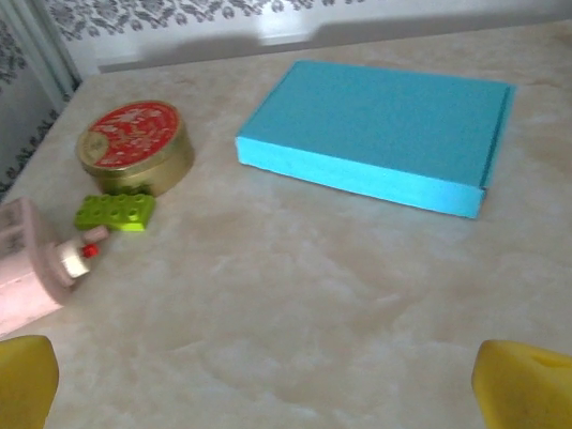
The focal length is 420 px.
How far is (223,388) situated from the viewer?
0.246m

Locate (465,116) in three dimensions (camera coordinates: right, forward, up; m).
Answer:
(0.139, 0.334, 0.077)

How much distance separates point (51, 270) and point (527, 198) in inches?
13.19

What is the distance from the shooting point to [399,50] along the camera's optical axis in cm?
46.9

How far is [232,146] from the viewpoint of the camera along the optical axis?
1.297 ft

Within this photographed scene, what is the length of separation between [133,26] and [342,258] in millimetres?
413

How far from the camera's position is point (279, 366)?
0.251 meters

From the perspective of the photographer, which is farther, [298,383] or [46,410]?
[298,383]

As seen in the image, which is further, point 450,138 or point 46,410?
point 450,138

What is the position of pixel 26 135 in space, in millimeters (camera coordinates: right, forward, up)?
(-320, 496, 98)

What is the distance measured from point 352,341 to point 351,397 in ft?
0.106

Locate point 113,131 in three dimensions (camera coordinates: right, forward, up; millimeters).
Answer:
(-156, 369, 75)

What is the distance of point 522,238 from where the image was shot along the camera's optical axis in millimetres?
290

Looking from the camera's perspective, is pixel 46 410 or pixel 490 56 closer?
pixel 46 410

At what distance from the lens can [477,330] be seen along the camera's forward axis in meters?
0.252

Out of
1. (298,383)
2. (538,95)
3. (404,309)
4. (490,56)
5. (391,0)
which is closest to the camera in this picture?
(298,383)

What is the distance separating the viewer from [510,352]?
8.6 cm

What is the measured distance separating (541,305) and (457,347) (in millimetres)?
58

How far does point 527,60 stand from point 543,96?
6.3 centimetres

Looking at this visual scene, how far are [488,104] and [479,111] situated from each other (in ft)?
0.042

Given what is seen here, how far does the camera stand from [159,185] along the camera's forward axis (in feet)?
1.167

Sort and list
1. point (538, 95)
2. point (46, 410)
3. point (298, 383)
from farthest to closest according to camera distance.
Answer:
1. point (538, 95)
2. point (298, 383)
3. point (46, 410)

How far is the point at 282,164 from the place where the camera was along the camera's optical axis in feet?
1.150
